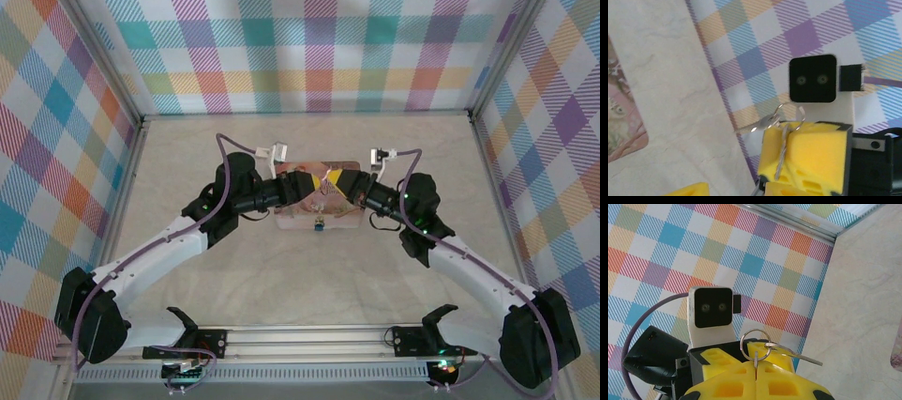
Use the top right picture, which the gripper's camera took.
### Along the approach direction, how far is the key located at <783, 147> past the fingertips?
0.020 m in the pointing direction.

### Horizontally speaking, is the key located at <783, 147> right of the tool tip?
Yes.

